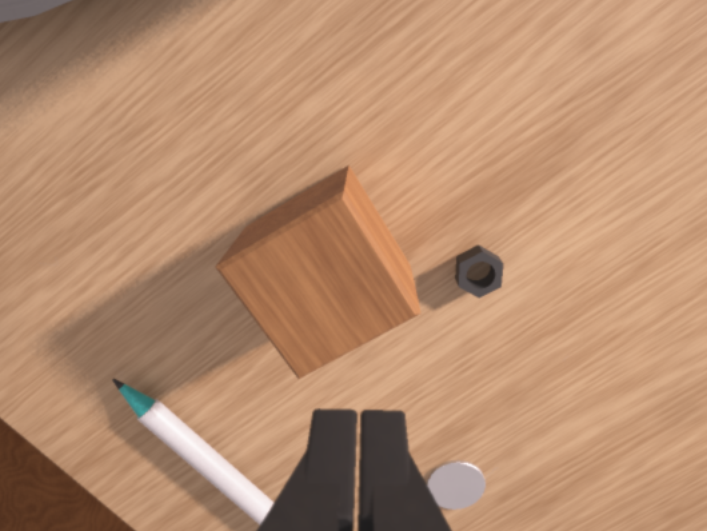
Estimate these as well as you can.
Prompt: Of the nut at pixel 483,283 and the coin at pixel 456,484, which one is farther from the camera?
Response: the coin

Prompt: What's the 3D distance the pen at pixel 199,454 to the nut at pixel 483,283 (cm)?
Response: 13.5 centimeters

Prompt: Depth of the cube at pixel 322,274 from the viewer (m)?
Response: 0.157 meters

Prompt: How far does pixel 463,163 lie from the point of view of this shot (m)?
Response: 0.188 meters

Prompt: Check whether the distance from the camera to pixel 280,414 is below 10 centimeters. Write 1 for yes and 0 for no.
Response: 0

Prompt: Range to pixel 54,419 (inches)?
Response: 9.1 inches

